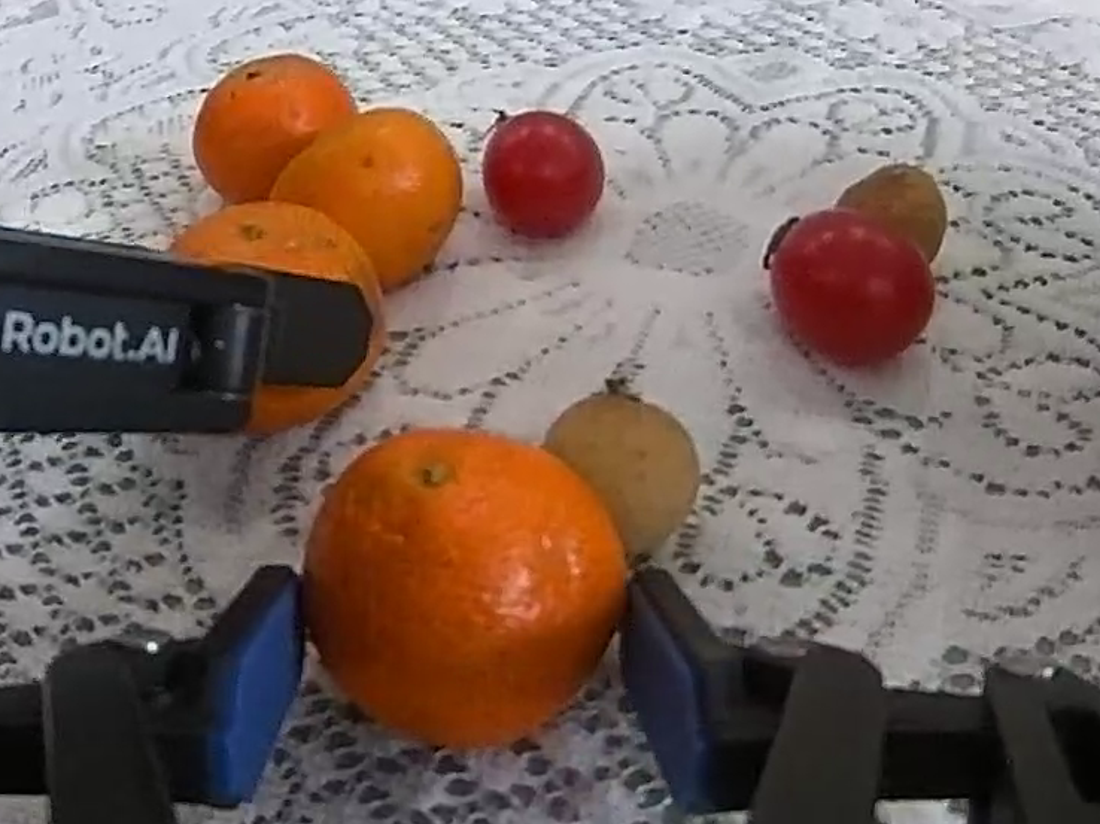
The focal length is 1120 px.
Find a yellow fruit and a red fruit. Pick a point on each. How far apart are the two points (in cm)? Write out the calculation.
Yellow fruit: at (625, 444), depth ≈ 17.7 cm
Red fruit: at (848, 283), depth ≈ 20.9 cm
Gap in the image plane ≈ 5.6 cm
Depth gap = 20.9 − 17.7 = 3.2 cm
Distance = √(gap in the image plane² + depth gap²) = √(5.6² + 3.2²) = 6.4 cm
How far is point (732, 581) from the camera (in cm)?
17.8
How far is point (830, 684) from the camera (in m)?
0.092
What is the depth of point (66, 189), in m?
0.321
